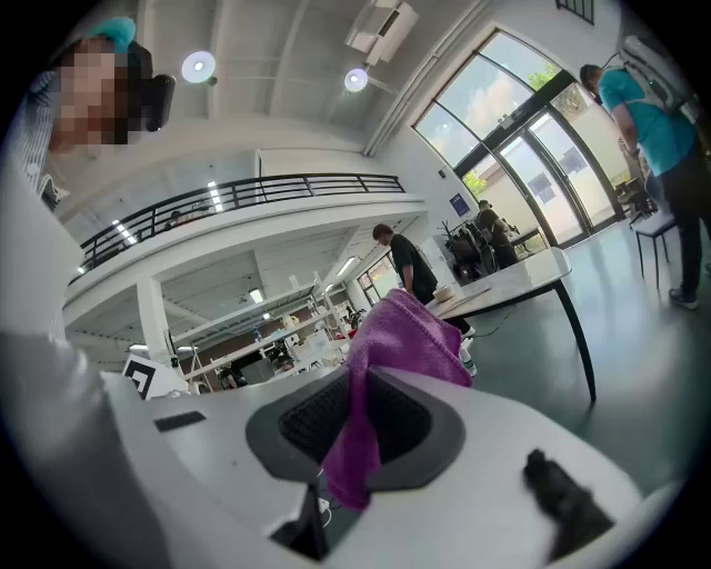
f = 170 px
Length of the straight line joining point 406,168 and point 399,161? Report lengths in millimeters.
302mm.

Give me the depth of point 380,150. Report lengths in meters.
4.140m.

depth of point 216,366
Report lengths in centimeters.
137.1cm.

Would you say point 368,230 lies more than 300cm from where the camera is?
Yes.

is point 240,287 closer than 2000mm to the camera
No.

